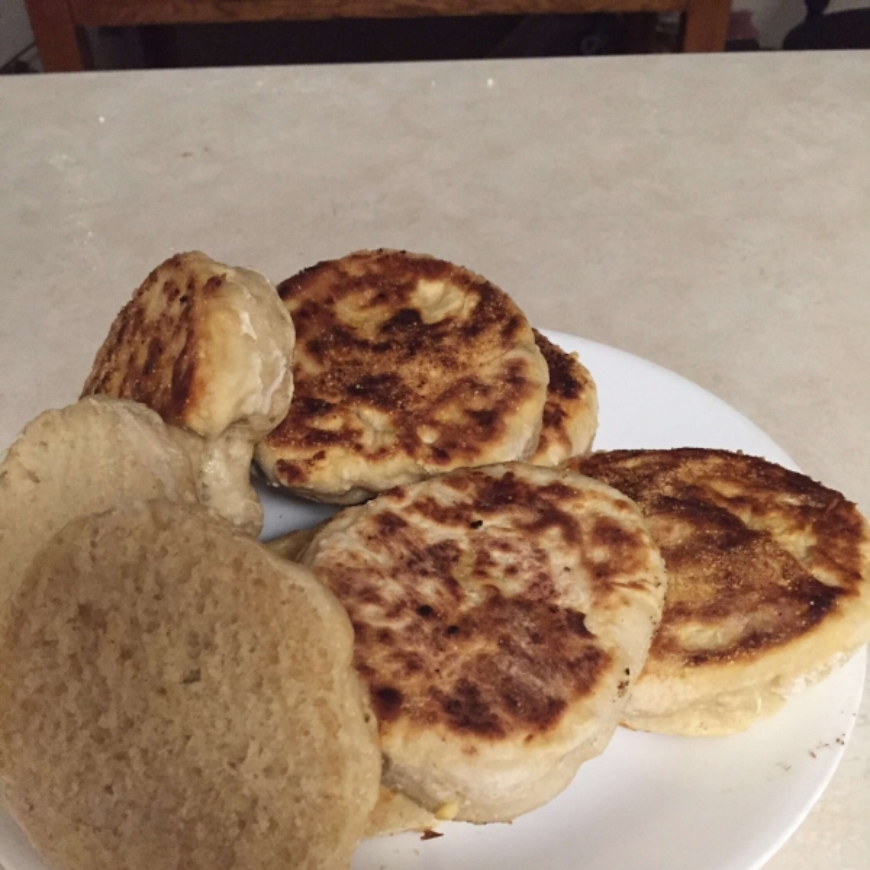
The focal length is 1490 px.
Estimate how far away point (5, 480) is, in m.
0.355
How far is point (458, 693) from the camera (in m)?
0.337
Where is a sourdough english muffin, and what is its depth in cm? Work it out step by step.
Pixel: (493, 628)
Endpoints: (479, 819), (508, 466)
Span in pixels = √((508 − 479)² + (819 − 466)²) = 354 px
Actual span ≈ 8.3 cm
Depth = focal length × actual span / span in pixels = 1490 × 8.3 / 354 = 34.9 cm
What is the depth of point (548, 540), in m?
0.369
